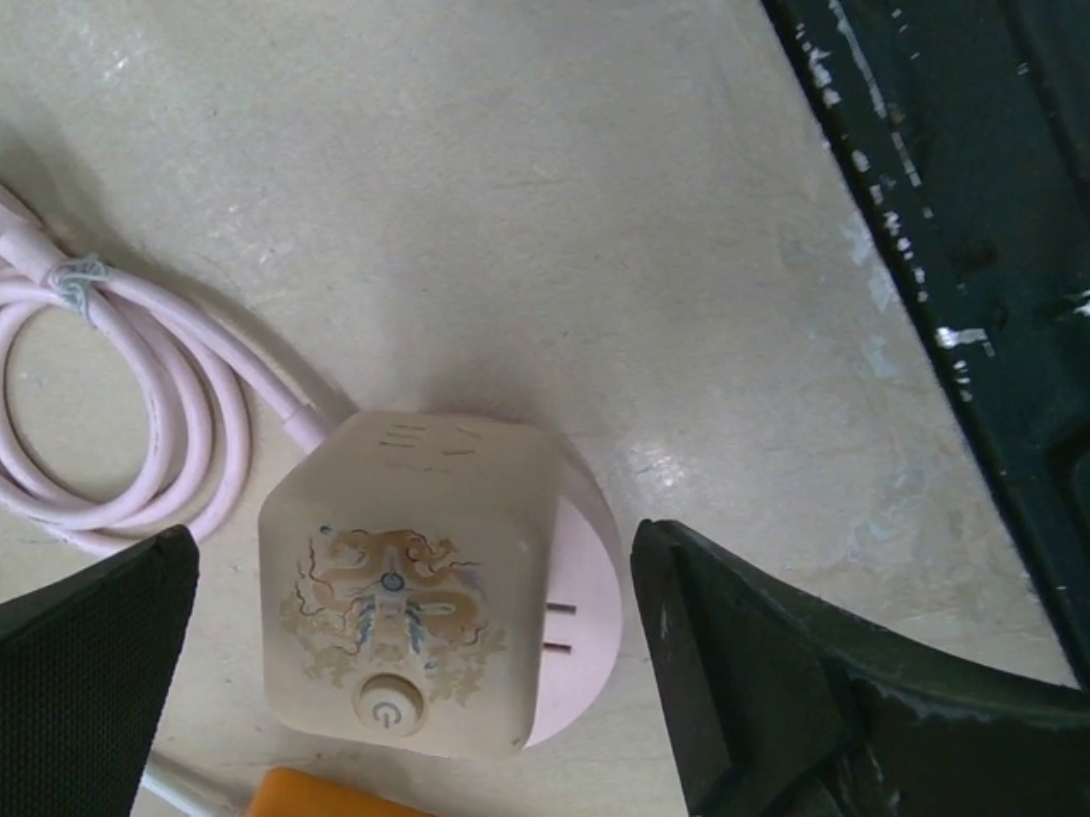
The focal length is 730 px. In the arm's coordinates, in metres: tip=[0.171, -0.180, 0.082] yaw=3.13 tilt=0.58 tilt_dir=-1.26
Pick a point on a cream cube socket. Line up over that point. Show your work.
Cream cube socket: pixel (441, 586)
Going straight down, the gripper lands at: (426, 534)
Gap right in the picture ~ 0.007 m
Gap up in the picture ~ -0.003 m
Picture right, in the arm's axes = (cos(yaw), sin(yaw)) = (cos(3.13), sin(3.13)) = (-1.000, 0.012)
Picture up, in the arm's axes = (-sin(yaw), cos(yaw)) = (-0.012, -1.000)
Move = gap right * picture right + gap up * picture up = 0.007 * (-1.000, 0.012) + (-0.003) * (-0.012, -1.000) = (-0.007, 0.003) m
New position = tip + move = (0.171, -0.180) + (-0.007, 0.003) = (0.164, -0.177) m
Distance to move = sqrt((-0.007)**2 + 0.003**2) = 0.008 m
Lined up to begin with (within 0.02 m)? 0.008 < 0.02, so yes
